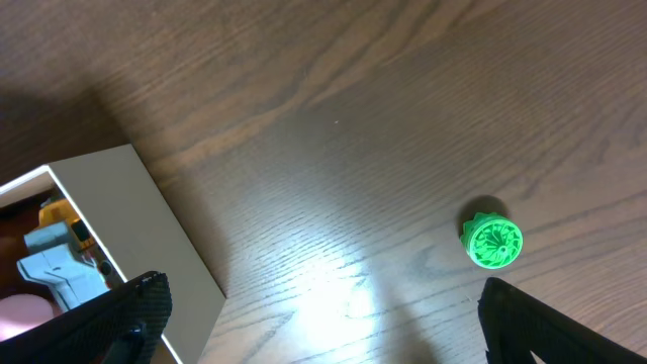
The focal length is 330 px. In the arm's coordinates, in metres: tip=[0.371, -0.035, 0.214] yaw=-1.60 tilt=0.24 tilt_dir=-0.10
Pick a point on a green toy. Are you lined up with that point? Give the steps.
Green toy: pixel (490, 238)
Spot straight below the gripper: (317, 172)
Error right in the picture ≈ 0.164 m
Error up in the picture ≈ -0.060 m
Picture right, in the arm's axes = (cos(yaw), sin(yaw)) = (cos(-1.60), sin(-1.60)) = (-0.029, -1.000)
Picture up, in the arm's axes = (-sin(yaw), cos(yaw)) = (1.000, -0.029)
Move = error right × picture right + error up × picture up = 0.164 × (-0.029, -1.000) + (-0.060) × (1.000, -0.029) = (-0.065, -0.162) m
Goal = tip + move = (0.371, -0.035) + (-0.065, -0.162) = (0.306, -0.197) m
Length of the move = √((-0.065)² + (-0.162)²) = 0.175 m
Lined up (within 0.02 m)? 0.175 ≥ 0.02, so no
